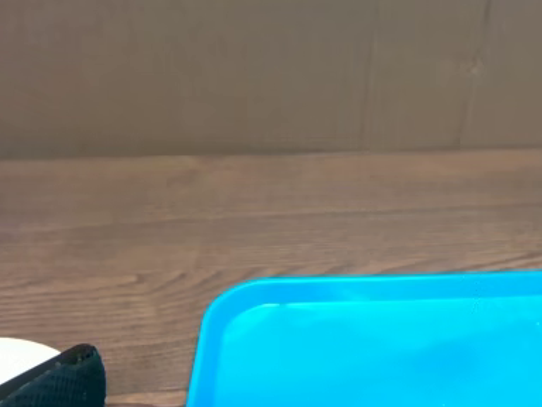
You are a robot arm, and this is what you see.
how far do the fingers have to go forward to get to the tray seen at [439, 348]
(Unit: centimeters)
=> 17.5 cm forward.
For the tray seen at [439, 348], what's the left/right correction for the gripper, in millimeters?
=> 80 mm right, approximately.
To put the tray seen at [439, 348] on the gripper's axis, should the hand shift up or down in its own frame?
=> Move down.
